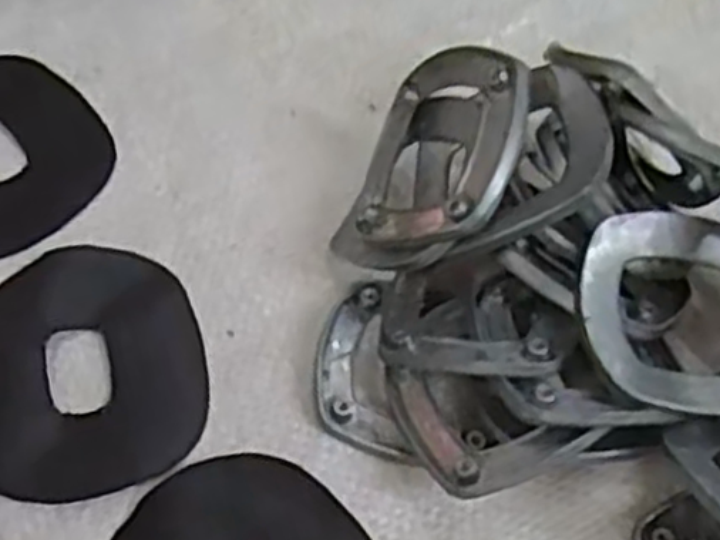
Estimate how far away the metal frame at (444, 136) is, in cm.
29.8
